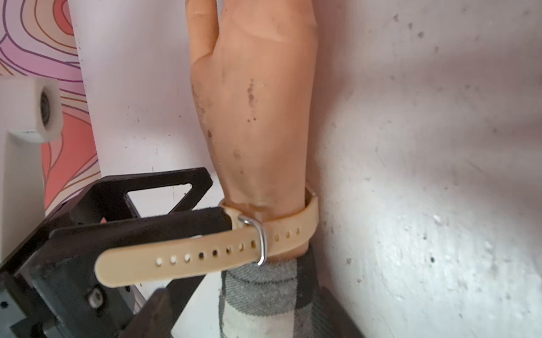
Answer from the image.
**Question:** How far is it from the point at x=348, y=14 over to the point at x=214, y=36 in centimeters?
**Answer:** 7.4

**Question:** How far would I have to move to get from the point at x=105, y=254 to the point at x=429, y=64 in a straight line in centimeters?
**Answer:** 14.1

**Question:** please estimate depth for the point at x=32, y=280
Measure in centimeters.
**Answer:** 10.9

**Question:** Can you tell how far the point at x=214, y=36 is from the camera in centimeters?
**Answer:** 15.8

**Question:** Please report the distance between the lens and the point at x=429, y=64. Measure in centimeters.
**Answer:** 10.9

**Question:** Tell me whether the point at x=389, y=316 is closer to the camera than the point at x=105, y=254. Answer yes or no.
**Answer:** No

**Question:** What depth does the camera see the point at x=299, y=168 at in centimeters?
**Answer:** 14.2

